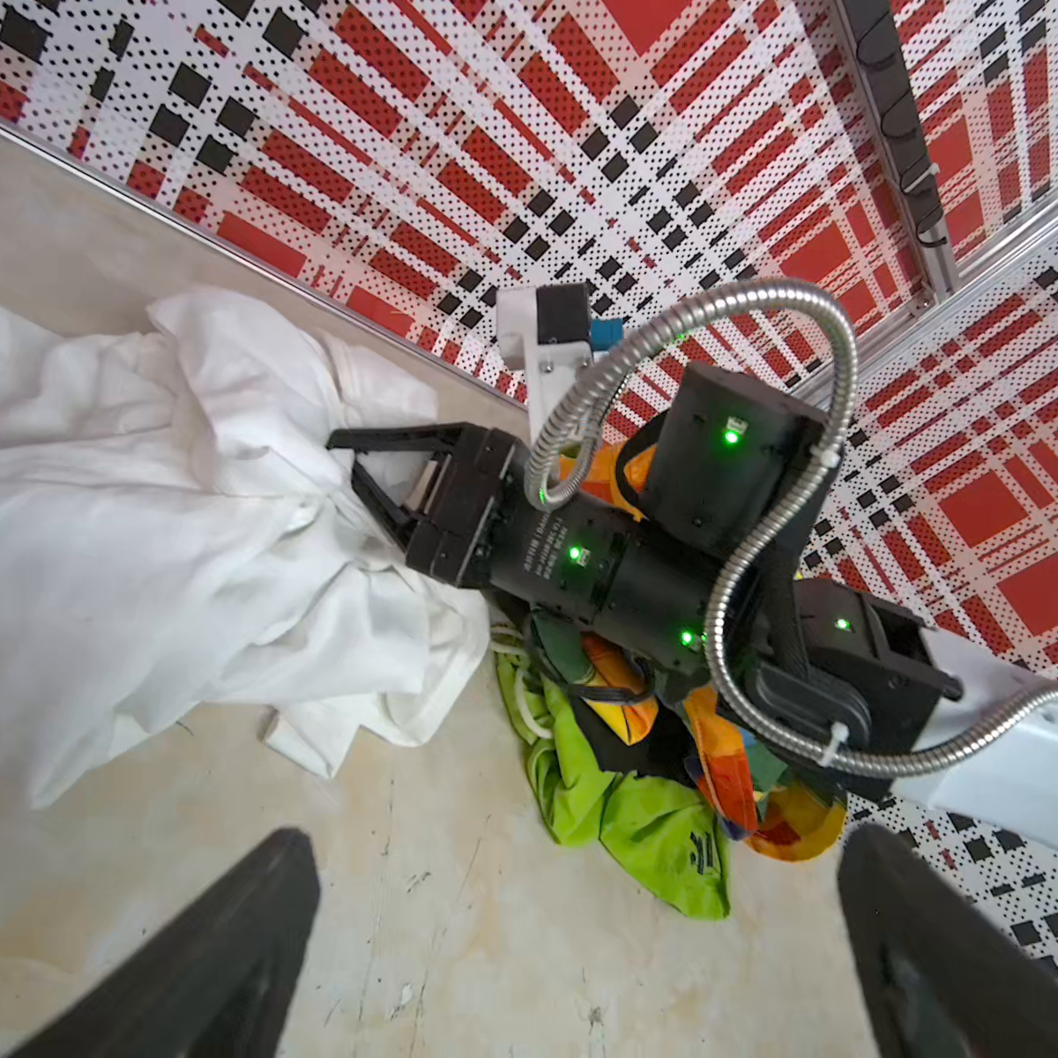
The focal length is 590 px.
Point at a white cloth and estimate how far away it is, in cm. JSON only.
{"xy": [116, 553], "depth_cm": 21.4}
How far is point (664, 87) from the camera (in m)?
0.51
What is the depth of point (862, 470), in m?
0.84
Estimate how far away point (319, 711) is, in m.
0.31
